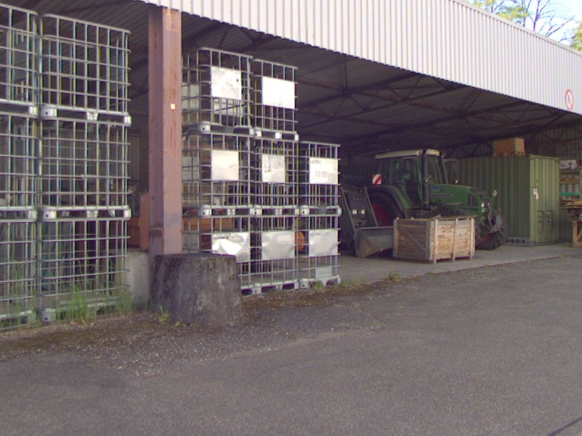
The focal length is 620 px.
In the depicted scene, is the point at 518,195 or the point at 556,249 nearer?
the point at 556,249

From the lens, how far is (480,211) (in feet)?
59.5

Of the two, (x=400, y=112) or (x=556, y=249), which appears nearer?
(x=556, y=249)

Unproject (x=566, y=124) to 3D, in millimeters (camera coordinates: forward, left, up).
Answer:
(30776, -12734, 4271)

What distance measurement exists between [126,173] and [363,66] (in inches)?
476

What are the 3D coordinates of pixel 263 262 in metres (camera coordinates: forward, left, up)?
(10.74, 0.49, -0.73)

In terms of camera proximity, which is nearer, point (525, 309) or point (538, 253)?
point (525, 309)

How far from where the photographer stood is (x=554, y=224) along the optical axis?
73.3 feet

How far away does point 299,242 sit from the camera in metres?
9.98

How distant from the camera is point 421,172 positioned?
743 inches

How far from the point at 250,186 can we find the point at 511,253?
34.0ft

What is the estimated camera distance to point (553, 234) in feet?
72.9

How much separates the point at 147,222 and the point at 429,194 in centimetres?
1187

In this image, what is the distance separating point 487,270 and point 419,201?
685 cm

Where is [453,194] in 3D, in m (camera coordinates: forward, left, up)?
(18.59, -4.63, 0.66)

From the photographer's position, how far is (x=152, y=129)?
824 centimetres

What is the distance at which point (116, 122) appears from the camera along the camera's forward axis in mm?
7502

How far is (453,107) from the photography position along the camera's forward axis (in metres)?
25.2

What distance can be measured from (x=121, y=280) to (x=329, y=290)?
340 centimetres

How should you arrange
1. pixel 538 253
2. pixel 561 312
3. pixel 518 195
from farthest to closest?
pixel 518 195 > pixel 538 253 > pixel 561 312

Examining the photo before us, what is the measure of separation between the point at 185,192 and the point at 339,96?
46.0 feet

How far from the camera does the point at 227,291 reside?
7323mm

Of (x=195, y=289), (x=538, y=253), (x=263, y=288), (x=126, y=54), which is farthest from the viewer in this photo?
(x=538, y=253)
